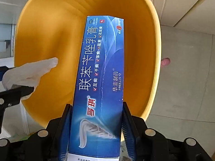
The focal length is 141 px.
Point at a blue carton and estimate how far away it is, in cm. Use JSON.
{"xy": [98, 81], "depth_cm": 10.9}
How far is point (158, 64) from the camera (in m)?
0.133
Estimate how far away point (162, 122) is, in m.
0.572
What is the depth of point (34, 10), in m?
0.188
